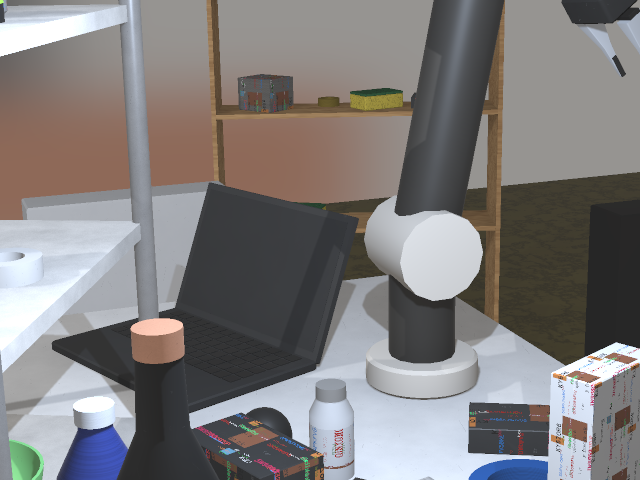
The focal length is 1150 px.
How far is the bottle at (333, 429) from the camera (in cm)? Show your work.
Actual size ≈ 4.3 cm
Endpoints: (309, 429), (353, 429)
Size in the image = 353 - 309 = 44 px
Distance = focal length * actual size / size in the image = 1150 * 4.3 / 44 = 112.4 cm
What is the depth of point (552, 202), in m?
5.671
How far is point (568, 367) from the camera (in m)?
0.934
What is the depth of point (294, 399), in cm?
132.1
